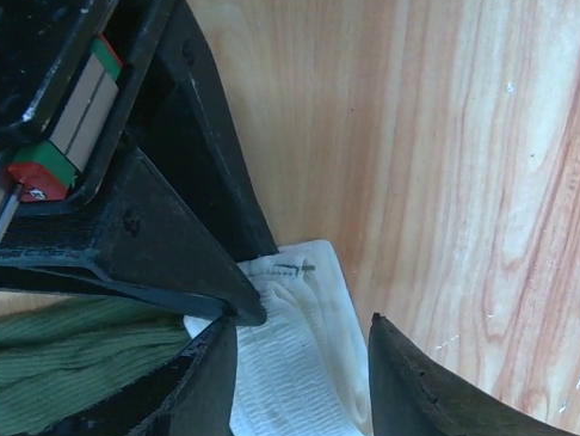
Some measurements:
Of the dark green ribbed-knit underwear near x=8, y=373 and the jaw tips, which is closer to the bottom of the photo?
the dark green ribbed-knit underwear near x=8, y=373
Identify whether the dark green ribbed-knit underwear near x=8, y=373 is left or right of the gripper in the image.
left
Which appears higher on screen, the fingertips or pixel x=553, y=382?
the fingertips
